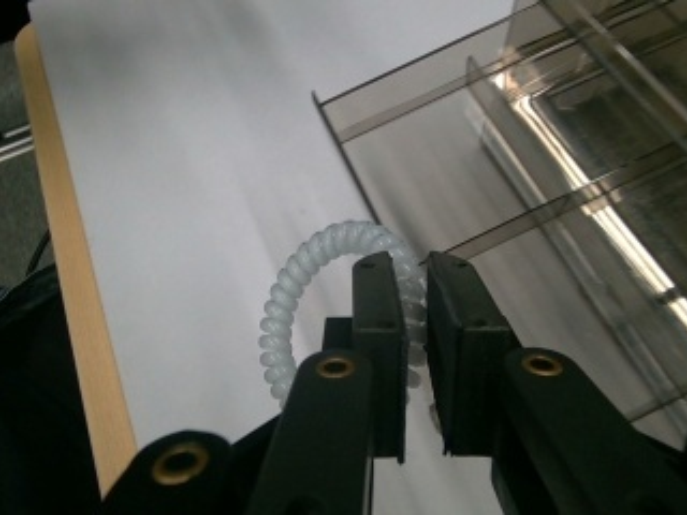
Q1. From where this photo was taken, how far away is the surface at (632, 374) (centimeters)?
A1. Looks like 20.9cm.

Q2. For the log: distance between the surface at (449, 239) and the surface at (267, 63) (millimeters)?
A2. 173mm or so.

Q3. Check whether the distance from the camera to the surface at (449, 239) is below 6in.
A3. no

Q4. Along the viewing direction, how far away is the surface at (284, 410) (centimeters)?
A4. Looks like 6.2cm.

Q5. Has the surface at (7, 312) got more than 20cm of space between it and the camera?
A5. yes

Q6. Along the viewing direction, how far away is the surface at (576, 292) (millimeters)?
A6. I'd estimate 227mm.

